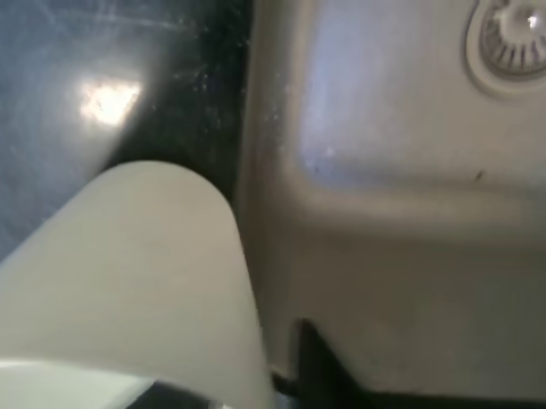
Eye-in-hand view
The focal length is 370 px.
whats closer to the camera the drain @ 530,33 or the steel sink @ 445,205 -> the drain
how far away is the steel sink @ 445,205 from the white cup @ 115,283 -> approximately 4.7 inches
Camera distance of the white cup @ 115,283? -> approximately 2.8 inches
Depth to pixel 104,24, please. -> approximately 4.0 inches
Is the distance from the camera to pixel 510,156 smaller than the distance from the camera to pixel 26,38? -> no
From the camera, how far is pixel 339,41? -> approximately 4.3 inches
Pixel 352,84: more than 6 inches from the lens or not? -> no
